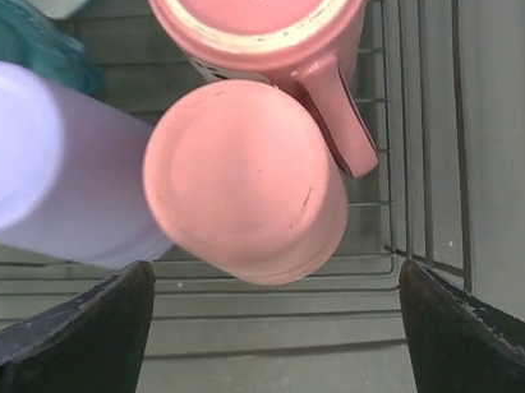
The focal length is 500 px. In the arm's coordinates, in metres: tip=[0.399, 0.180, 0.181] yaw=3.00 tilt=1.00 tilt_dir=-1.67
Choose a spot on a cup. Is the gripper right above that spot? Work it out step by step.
Cup: at (244, 186)
Spot straight below the gripper: (281, 272)
Error right in the picture ≈ -0.011 m
Error up in the picture ≈ 0.027 m
Picture right, in the arm's axes = (cos(yaw), sin(yaw)) = (cos(3.00), sin(3.00)) = (-0.990, 0.141)
Picture up, in the arm's axes = (-sin(yaw), cos(yaw)) = (-0.141, -0.990)
Move = error right × picture right + error up × picture up = -0.011 × (-0.990, 0.141) + 0.027 × (-0.141, -0.990) = (0.007, -0.028) m
Goal = tip + move = (0.399, 0.180) + (0.007, -0.028) = (0.406, 0.152) m
Distance to move = √(0.007² + (-0.028)²) = 0.029 m
Lined up (within 0.02 m)? 0.029 ≥ 0.02, so no
